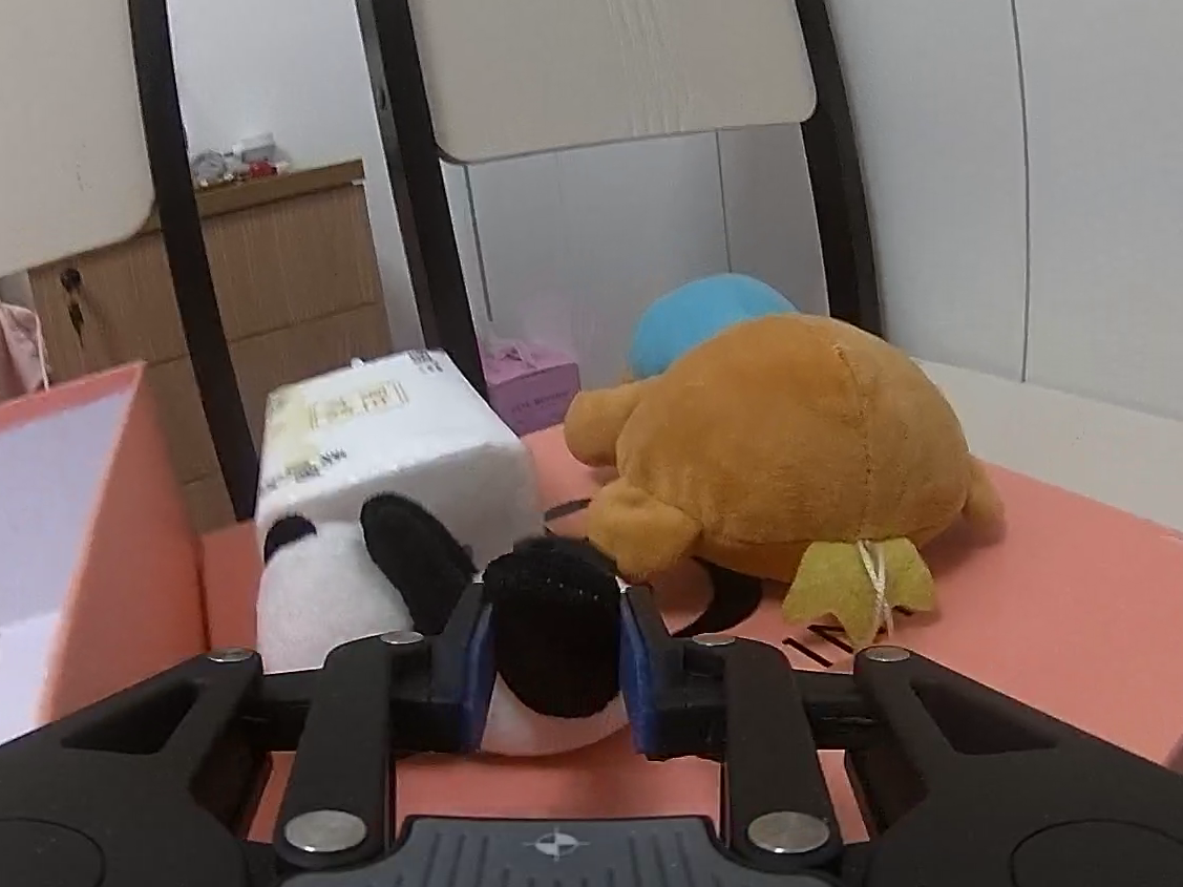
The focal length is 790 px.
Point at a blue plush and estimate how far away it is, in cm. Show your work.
Pixel: (666, 325)
Endpoints: (630, 348), (766, 285)
Apparent size = sqrt((766 - 630)**2 + (348 - 285)**2) = 150 px
Physical size ~ 6.8 cm
Depth = focal length * physical size / apparent size = 790 * 6.8 / 150 = 35.8 cm
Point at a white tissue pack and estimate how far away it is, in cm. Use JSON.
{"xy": [403, 425], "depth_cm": 25.3}
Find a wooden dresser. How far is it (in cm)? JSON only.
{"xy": [292, 254], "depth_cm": 83.8}
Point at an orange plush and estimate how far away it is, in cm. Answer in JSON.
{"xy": [794, 453], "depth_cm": 20.3}
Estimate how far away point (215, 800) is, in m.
0.069
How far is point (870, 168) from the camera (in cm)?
54.4
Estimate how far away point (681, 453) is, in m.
0.226
